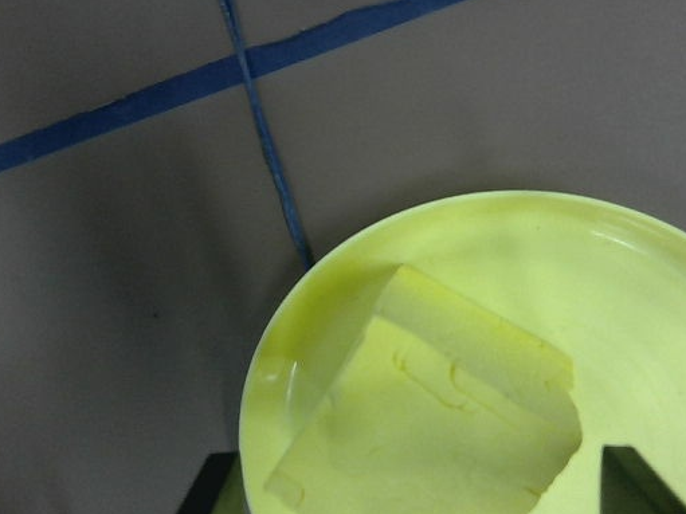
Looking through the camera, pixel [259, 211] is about 23.3 cm away.
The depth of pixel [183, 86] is 23.2 cm.
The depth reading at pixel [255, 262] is 23.8 cm.
